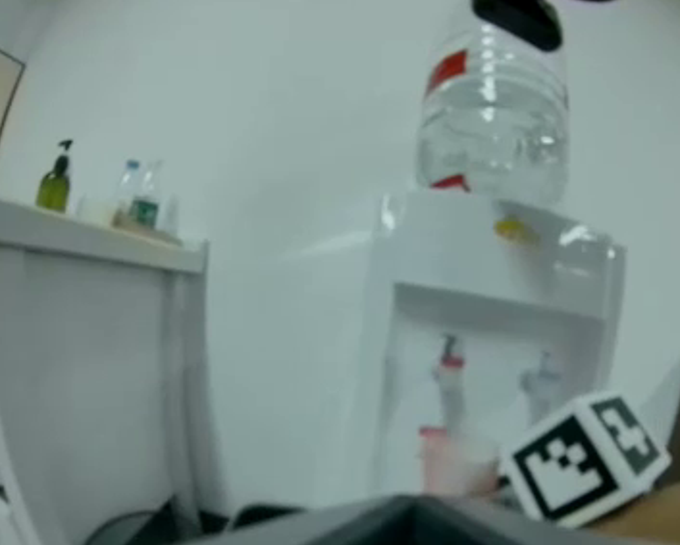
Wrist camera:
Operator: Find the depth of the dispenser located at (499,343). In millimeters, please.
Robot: 268 millimeters
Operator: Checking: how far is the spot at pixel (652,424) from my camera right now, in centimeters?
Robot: 44.5 centimeters
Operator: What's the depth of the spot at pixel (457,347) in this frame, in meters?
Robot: 0.276 meters
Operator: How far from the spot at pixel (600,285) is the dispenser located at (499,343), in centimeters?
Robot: 13.7 centimeters
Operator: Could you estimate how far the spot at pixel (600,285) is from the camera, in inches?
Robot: 9.6 inches
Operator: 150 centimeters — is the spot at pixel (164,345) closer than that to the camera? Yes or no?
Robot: yes
